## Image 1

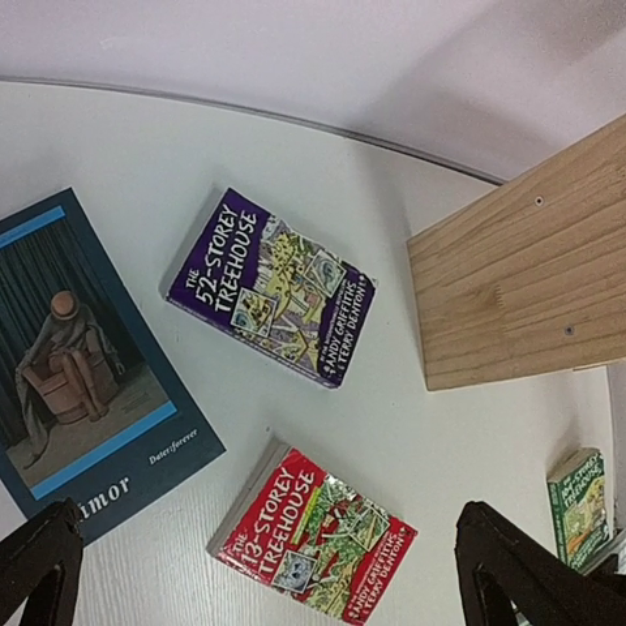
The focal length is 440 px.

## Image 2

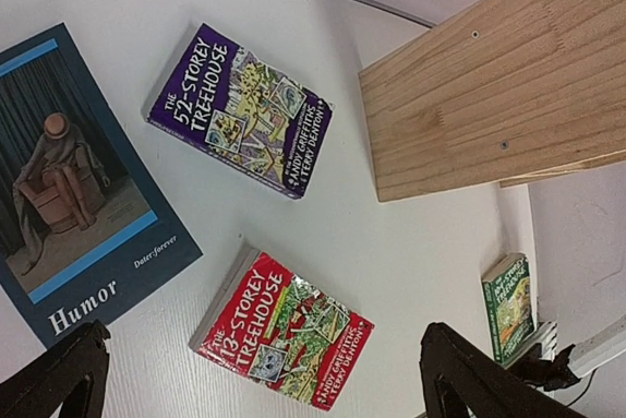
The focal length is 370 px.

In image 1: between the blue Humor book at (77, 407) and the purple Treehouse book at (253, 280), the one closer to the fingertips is the blue Humor book.
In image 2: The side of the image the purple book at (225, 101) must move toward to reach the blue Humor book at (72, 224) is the left.
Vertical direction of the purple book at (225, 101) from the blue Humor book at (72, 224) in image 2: up
